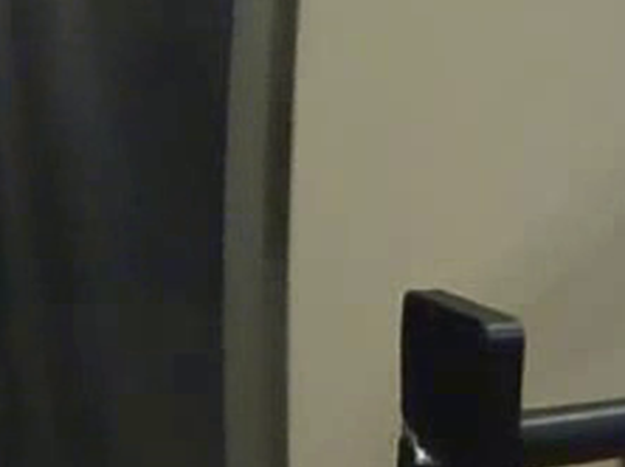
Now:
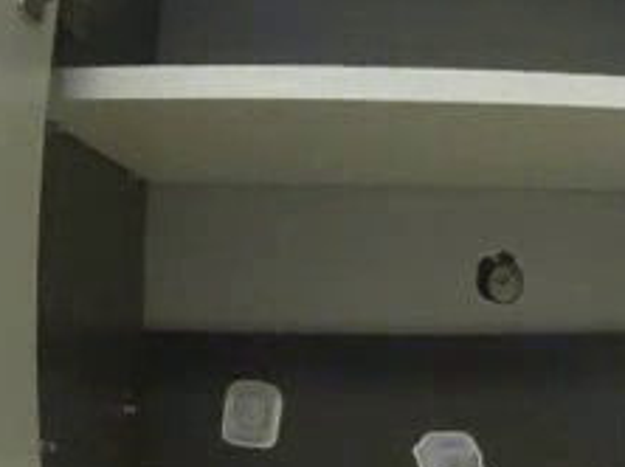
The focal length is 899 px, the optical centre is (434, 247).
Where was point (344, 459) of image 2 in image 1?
hidden
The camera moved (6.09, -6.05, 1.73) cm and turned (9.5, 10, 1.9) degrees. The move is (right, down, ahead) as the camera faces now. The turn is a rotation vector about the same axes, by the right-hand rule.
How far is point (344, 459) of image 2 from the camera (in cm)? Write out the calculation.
In image 1: hidden, so can't triangulate
Depth by eye ≈ 58.1 cm
